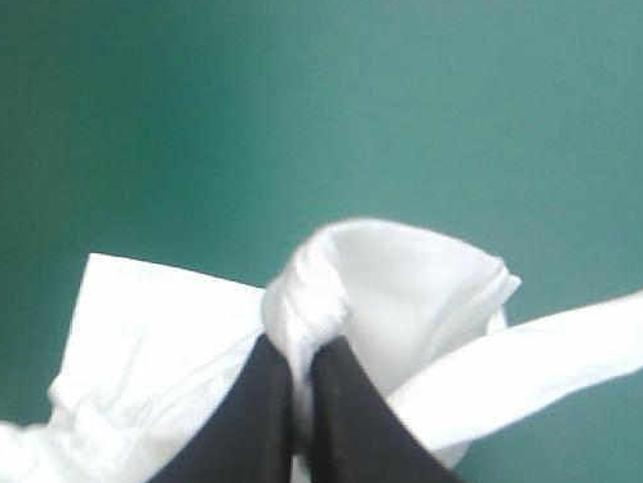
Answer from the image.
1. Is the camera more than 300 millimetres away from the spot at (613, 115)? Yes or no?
Yes.
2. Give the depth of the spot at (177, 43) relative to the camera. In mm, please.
490
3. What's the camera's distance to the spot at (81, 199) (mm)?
470
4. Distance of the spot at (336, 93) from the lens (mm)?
464
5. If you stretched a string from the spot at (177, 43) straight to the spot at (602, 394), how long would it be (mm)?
385
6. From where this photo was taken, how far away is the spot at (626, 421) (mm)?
391
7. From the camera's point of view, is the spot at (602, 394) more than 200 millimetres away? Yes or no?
Yes.
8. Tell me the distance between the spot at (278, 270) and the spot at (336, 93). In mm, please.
137
